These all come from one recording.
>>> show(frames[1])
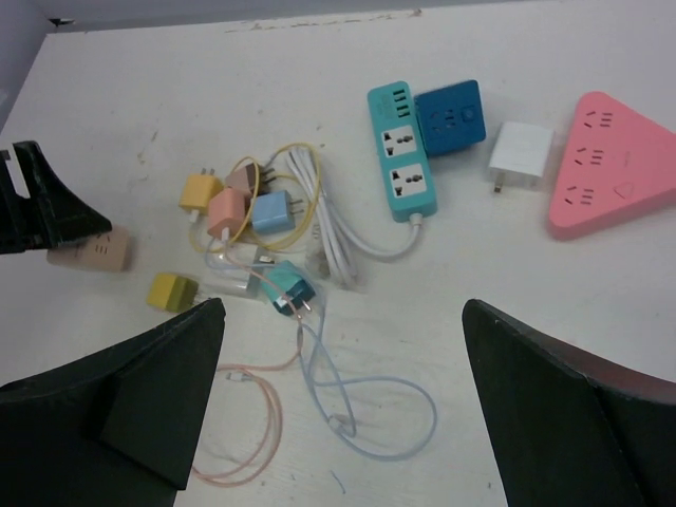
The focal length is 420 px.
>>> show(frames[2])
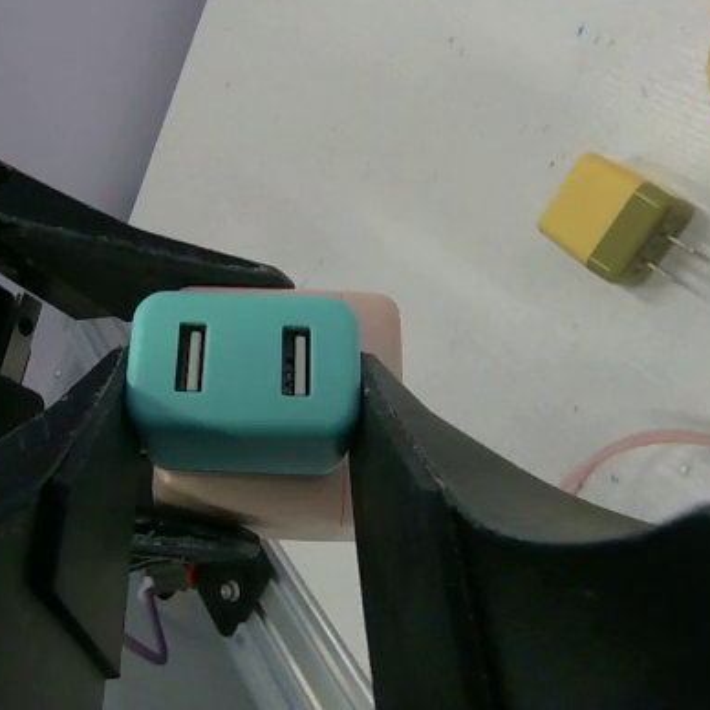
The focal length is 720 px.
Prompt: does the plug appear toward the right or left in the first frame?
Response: Right.

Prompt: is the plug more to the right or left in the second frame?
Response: Left.

